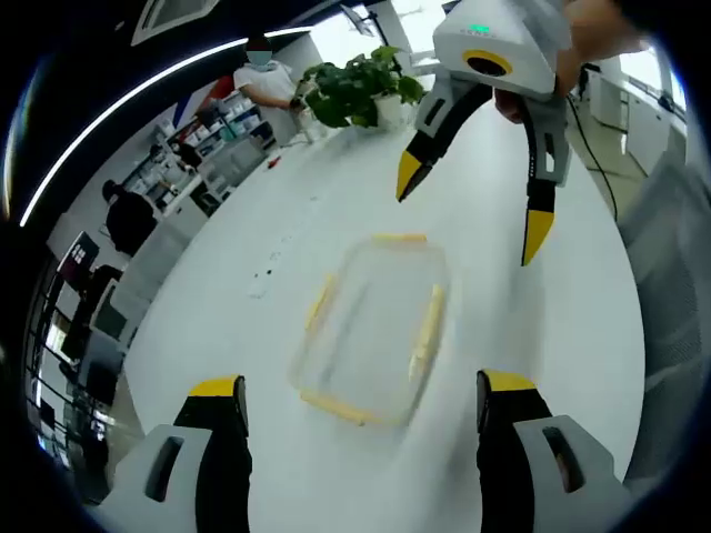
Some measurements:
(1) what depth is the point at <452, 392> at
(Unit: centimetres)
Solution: 18.8 cm or so.
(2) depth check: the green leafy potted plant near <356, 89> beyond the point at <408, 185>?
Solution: yes
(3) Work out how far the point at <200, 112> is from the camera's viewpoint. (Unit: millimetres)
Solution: About 2555 mm from the camera.
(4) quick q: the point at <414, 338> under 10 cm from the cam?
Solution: no
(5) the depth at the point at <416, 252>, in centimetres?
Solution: About 31.0 cm.
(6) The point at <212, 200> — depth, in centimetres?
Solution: Approximately 236.7 cm.
